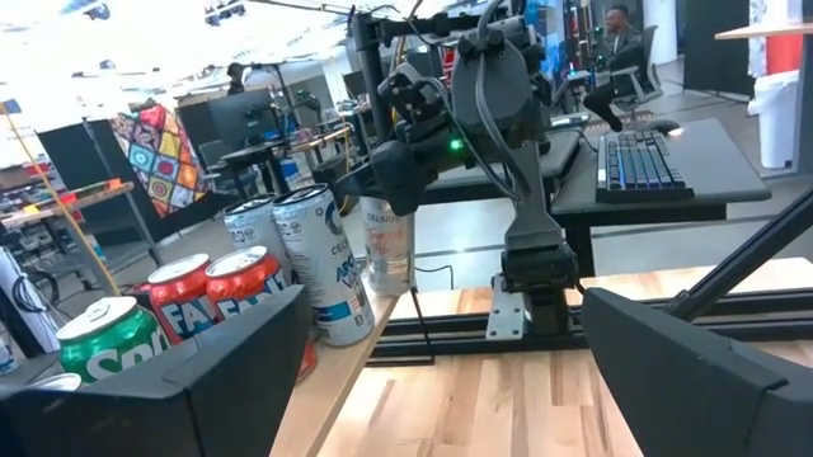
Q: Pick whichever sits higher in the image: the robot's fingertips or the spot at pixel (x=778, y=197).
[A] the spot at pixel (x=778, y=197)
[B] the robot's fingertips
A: [A] the spot at pixel (x=778, y=197)
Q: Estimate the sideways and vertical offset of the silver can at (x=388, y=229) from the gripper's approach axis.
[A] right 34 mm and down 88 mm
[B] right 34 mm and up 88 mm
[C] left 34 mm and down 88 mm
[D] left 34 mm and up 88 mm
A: [C] left 34 mm and down 88 mm
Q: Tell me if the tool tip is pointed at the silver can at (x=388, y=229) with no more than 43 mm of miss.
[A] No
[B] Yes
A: [A] No
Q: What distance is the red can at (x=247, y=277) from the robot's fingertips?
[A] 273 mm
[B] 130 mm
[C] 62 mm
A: [A] 273 mm
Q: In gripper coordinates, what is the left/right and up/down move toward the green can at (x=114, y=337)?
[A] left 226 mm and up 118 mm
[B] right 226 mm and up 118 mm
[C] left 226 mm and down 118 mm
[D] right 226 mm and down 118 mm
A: [C] left 226 mm and down 118 mm
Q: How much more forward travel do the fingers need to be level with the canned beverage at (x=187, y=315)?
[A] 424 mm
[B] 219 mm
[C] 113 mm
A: [B] 219 mm
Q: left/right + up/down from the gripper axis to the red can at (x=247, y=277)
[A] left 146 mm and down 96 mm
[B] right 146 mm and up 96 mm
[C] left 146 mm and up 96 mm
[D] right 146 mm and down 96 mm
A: [A] left 146 mm and down 96 mm
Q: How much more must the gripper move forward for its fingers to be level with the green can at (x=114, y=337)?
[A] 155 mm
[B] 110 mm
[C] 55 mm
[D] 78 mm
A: [A] 155 mm
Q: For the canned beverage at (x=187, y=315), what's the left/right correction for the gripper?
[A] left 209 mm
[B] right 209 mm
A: [A] left 209 mm
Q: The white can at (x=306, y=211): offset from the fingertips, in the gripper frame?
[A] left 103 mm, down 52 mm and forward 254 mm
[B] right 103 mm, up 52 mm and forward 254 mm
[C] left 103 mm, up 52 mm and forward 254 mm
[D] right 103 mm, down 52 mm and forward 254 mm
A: [A] left 103 mm, down 52 mm and forward 254 mm
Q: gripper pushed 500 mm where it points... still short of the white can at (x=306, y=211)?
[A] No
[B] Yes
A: [A] No
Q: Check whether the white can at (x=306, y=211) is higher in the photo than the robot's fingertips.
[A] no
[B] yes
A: [B] yes
